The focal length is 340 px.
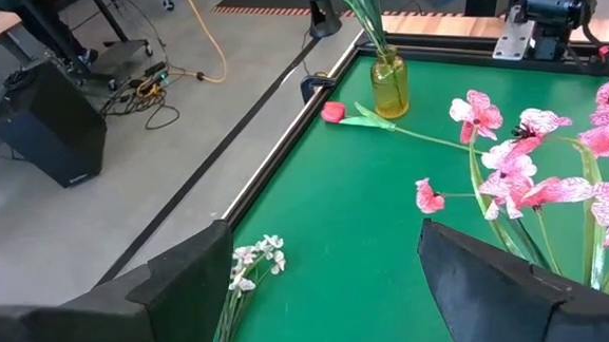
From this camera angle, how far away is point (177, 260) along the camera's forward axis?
0.248 ft

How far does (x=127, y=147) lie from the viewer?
231.2 cm

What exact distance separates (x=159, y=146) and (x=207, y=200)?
677 mm

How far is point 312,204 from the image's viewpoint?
1.872ft

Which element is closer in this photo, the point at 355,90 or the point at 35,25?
the point at 355,90

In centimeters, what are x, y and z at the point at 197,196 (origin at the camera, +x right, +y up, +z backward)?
(-58.2, -14.2, -184.9)

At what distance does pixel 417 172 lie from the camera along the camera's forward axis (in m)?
0.559

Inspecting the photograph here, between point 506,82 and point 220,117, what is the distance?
6.163 feet

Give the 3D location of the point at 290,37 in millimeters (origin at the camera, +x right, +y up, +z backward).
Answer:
(-110, 1049, -2695)

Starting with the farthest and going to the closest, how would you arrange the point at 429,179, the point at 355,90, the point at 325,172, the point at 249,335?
the point at 355,90 > the point at 325,172 > the point at 429,179 > the point at 249,335

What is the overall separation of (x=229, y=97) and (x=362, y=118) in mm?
1892

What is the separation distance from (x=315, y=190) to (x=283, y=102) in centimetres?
167.0

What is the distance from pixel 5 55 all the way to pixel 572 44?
10.088ft

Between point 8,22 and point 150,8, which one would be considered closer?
point 8,22

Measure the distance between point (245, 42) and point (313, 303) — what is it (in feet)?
8.937

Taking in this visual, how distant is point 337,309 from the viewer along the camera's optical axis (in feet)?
1.480

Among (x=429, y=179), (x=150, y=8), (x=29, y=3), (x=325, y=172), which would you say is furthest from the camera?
(x=150, y=8)

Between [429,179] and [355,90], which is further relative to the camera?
[355,90]

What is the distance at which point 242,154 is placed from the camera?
77.73 inches

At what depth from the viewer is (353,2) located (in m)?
0.514

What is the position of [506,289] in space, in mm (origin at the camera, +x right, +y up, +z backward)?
(40, -24, -68)

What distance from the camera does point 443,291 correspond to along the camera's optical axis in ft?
0.301

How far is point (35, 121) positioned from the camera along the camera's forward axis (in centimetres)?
183.9
